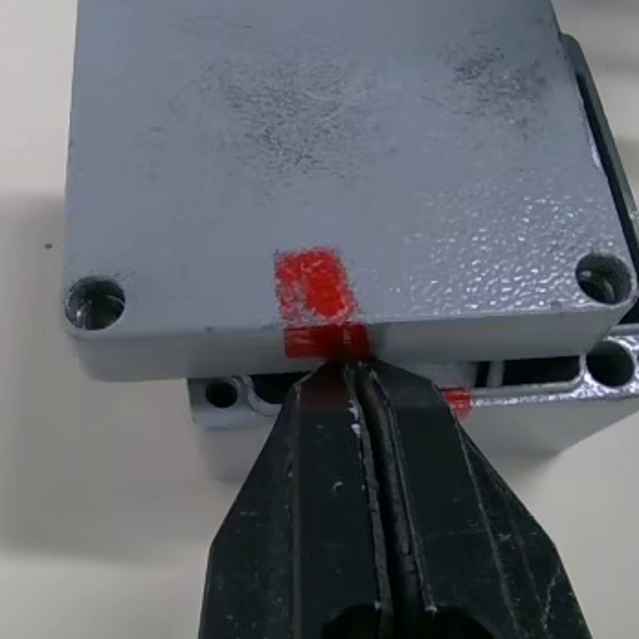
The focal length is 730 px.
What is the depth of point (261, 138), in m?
0.100
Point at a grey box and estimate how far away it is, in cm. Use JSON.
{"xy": [360, 100], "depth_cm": 10.4}
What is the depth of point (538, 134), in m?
0.102
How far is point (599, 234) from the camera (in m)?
0.096
